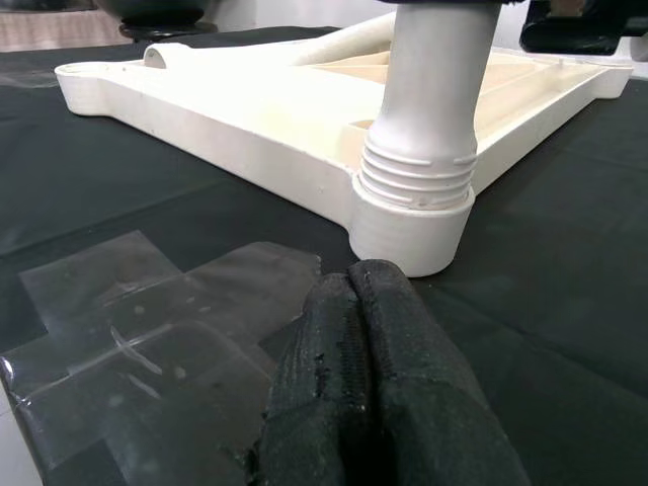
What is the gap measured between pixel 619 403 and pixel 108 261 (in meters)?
0.20

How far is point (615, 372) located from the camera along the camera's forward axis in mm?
140

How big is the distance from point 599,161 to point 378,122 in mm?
240

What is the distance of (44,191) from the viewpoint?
0.23 m

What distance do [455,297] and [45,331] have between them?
15.5 centimetres

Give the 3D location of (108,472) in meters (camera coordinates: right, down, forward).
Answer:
(-0.057, 0.059, 0.105)

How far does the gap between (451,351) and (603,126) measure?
417mm

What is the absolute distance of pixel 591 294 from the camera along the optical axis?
175 millimetres

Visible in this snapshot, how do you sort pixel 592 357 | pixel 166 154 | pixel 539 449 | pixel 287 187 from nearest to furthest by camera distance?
1. pixel 539 449
2. pixel 592 357
3. pixel 287 187
4. pixel 166 154

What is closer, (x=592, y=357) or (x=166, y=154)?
(x=592, y=357)

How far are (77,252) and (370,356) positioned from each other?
6.60 inches

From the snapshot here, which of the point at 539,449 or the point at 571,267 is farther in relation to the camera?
the point at 571,267

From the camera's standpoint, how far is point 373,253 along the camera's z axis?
0.559 ft

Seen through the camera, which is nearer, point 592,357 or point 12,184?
point 592,357

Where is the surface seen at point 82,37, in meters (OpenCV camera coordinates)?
(-0.692, -0.582, 1.129)

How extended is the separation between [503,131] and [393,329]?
211mm

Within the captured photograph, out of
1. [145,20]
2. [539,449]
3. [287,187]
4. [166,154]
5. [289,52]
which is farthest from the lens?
[145,20]

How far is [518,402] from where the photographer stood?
12.8 cm

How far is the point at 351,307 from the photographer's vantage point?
0.247 feet

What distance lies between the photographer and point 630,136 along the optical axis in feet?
1.17

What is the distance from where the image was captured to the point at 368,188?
161mm

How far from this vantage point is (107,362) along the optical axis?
0.13 meters

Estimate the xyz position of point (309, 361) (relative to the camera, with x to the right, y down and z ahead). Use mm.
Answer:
(-3, 18, 63)
